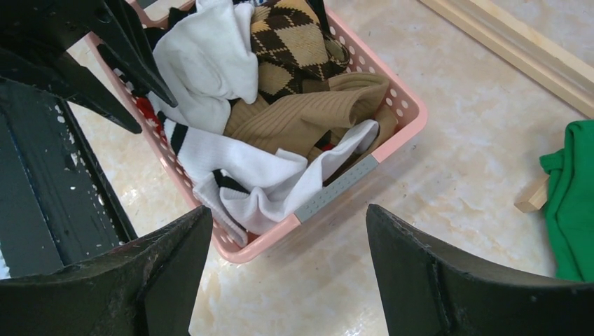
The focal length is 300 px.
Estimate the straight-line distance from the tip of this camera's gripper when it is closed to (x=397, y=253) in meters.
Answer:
0.059

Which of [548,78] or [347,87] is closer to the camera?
[347,87]

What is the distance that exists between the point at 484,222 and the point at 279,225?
8.50 inches

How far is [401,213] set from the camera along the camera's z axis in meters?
0.315

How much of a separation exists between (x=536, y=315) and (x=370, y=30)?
0.390 m

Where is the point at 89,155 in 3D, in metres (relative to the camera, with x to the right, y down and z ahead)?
(-0.249, -0.017, 0.359)

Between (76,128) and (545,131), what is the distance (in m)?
0.547

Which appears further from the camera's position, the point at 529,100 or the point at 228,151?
the point at 529,100

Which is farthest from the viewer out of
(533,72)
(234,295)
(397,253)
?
(533,72)

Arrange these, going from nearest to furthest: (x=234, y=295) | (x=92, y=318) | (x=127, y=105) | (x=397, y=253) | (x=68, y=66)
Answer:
(x=92, y=318)
(x=397, y=253)
(x=68, y=66)
(x=127, y=105)
(x=234, y=295)

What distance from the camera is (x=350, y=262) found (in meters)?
0.305

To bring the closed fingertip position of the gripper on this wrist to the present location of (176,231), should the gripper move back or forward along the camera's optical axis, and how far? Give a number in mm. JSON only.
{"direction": "back", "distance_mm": 44}

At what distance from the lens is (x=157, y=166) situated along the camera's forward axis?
1.146ft

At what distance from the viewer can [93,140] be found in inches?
14.38

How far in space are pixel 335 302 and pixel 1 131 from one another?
1.461 ft

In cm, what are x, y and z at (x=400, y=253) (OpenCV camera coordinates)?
(3.5, 2.8, 10.3)

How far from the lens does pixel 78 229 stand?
0.332 meters

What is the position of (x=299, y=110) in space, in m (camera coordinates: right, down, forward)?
(0.002, -0.053, 0.269)

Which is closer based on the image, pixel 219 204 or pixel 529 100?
pixel 219 204

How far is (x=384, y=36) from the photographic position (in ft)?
1.233

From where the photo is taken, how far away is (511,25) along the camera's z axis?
1.042ft

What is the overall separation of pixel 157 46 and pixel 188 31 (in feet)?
0.112

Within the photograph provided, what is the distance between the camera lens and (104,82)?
1.270ft

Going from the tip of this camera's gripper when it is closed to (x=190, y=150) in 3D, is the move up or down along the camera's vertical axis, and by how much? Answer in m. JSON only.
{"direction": "up", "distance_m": 0.037}

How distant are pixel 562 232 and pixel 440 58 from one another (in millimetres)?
222

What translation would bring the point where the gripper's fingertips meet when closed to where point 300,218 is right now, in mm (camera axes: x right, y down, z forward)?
(7, 17, 88)

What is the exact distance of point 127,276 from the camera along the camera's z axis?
0.073 meters
